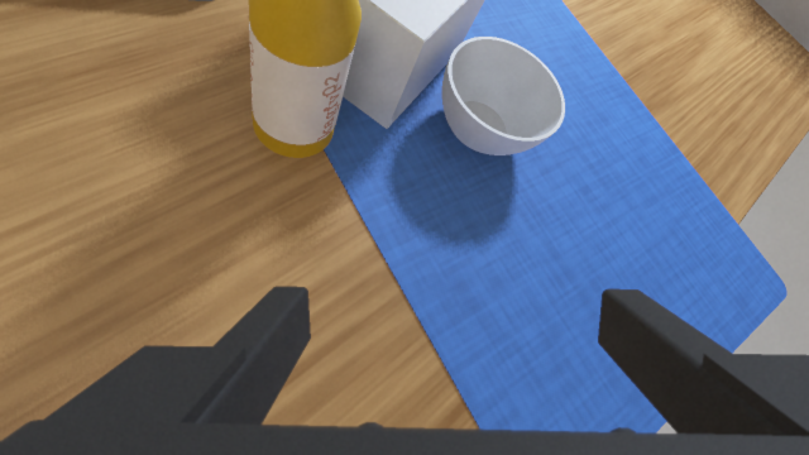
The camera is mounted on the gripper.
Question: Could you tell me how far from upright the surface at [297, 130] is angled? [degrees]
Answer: 0°

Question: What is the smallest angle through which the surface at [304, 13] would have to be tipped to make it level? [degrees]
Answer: 65°

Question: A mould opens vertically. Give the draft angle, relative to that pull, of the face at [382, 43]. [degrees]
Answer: 0°

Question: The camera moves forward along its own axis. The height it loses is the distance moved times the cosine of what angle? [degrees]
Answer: 29°

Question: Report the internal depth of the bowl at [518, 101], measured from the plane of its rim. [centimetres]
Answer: 4 cm

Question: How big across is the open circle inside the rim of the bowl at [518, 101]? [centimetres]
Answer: 8 cm

